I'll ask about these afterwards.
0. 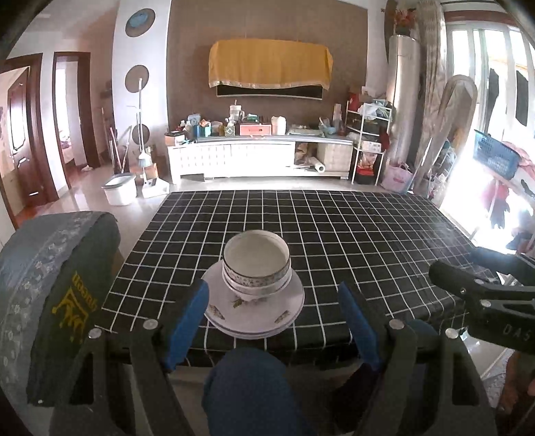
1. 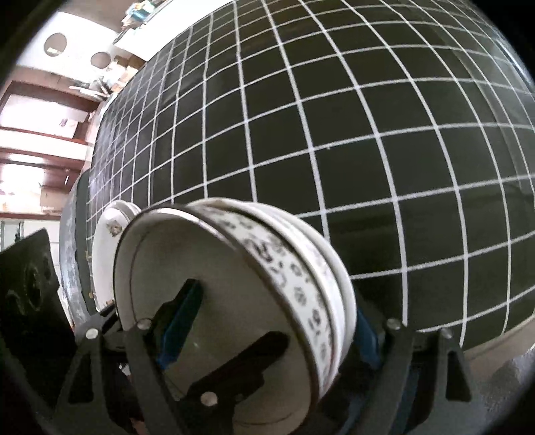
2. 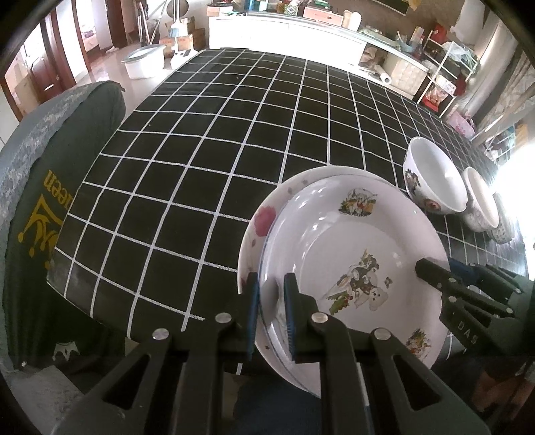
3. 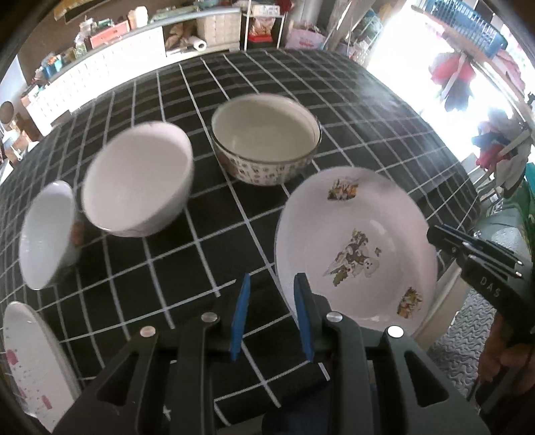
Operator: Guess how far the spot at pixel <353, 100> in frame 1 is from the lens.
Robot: 130 millimetres or so.
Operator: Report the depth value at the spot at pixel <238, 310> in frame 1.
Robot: 117 millimetres from the camera.
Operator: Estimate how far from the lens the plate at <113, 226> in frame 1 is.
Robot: Maybe 233 millimetres.
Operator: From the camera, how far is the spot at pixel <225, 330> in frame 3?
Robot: The spot at pixel <225, 330> in frame 3 sits about 72 millimetres away.
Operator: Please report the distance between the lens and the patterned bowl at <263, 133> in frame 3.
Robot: I'd say 195 millimetres.
